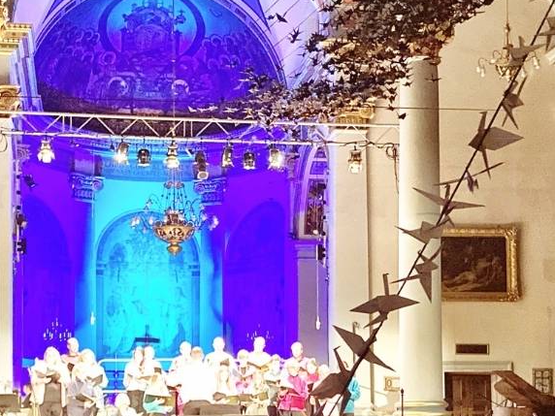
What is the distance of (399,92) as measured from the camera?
19.0 m

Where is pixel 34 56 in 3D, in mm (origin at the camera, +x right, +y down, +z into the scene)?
(-5197, -3235, 30502)

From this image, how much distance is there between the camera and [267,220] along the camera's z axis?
111 feet

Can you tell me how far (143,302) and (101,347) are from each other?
1.57 m

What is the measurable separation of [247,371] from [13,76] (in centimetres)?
650

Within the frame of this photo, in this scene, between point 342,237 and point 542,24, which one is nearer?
point 542,24

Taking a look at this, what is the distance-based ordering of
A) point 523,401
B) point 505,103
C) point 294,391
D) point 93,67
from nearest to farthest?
point 505,103
point 523,401
point 294,391
point 93,67

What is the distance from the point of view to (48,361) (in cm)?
2041

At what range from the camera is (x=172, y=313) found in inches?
1336

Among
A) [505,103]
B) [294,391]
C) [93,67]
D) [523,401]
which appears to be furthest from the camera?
[93,67]

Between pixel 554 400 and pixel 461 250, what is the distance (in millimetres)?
5845

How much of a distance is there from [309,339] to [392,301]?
30324 mm

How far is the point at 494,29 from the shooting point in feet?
73.0

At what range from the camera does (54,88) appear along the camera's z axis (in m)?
32.0

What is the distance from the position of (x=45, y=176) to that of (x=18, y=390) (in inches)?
300

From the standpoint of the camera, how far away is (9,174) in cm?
2273

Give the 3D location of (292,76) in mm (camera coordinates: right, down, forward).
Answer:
(256, -2263, 24583)

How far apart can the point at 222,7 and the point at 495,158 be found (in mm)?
12467

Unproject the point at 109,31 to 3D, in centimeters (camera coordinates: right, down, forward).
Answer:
(-387, -406, 3286)

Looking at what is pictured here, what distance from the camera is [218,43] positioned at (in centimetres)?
3292

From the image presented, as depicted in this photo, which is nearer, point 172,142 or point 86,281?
point 172,142

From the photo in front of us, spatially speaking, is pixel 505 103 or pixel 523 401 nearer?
pixel 505 103

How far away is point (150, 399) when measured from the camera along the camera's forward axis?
20.5 m
